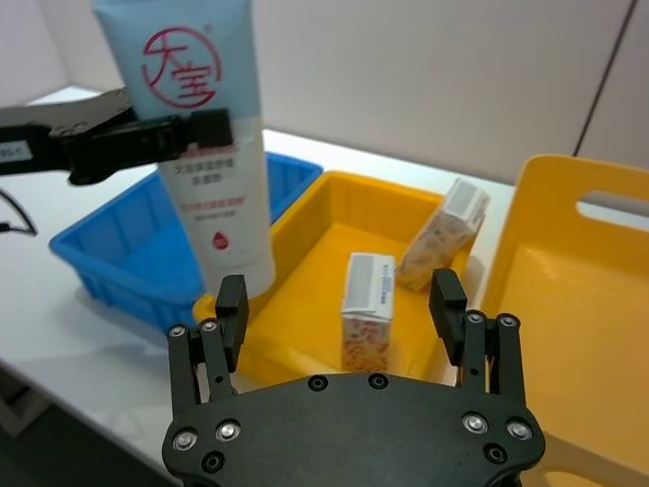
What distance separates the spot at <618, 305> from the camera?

I'd estimate 0.394 m.

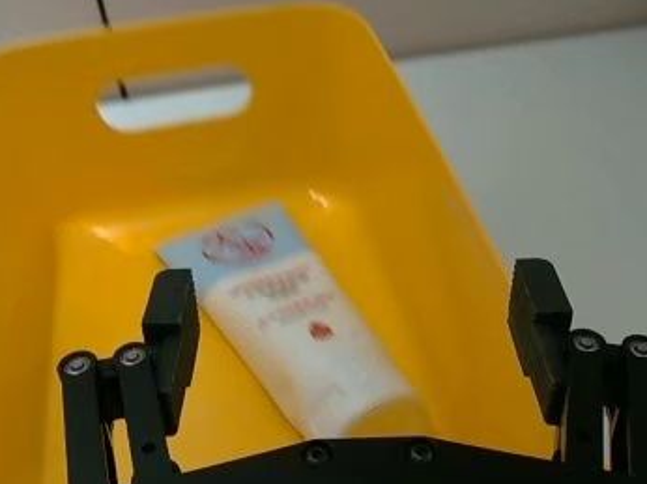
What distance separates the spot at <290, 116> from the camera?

I'd estimate 0.400 m.

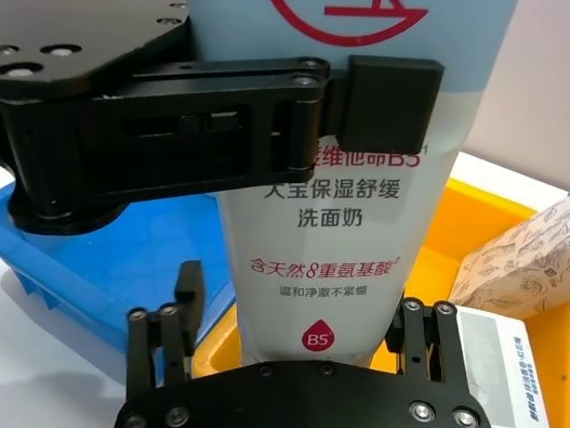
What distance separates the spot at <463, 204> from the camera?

I'd estimate 0.323 m.

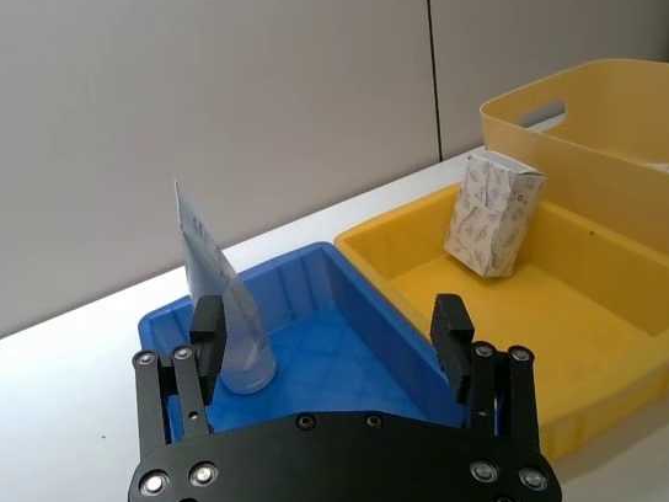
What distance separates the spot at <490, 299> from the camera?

I'd estimate 0.415 m.

